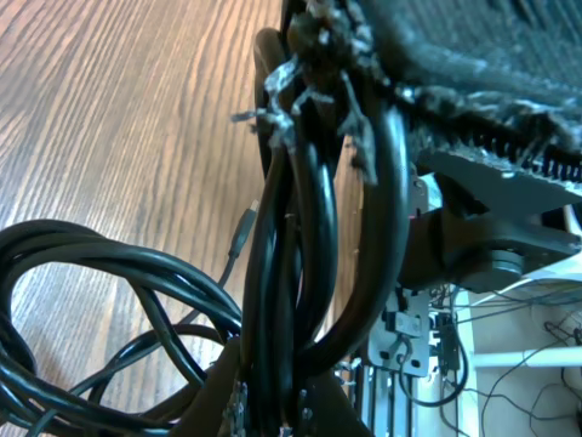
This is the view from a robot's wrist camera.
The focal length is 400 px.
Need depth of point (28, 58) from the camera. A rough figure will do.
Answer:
About 29 centimeters.
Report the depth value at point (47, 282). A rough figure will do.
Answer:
About 25 centimeters.
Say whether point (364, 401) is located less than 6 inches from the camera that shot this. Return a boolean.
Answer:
False
